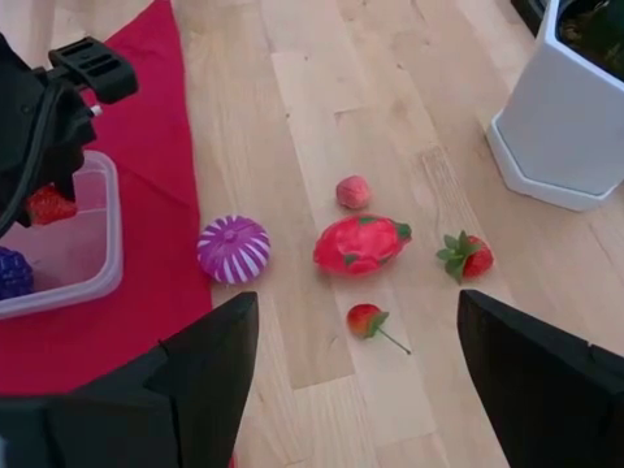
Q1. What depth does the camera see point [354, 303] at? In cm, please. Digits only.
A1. 33

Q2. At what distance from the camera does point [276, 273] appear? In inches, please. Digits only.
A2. 14

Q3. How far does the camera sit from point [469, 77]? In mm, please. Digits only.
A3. 450

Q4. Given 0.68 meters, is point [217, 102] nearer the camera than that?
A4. Yes.

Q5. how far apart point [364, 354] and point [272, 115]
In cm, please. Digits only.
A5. 25

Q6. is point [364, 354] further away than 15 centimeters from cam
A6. Yes.

